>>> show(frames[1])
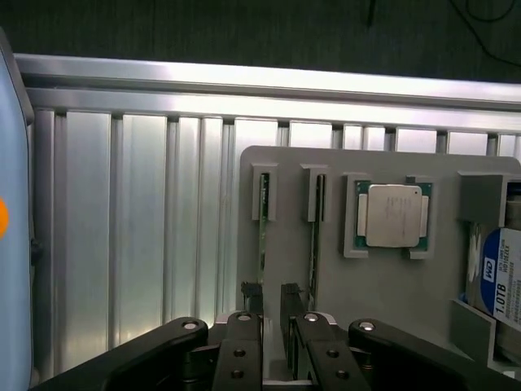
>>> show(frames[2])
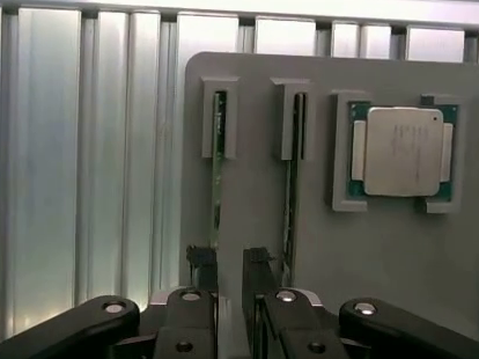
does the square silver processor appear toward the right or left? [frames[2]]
right
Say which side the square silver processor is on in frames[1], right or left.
right
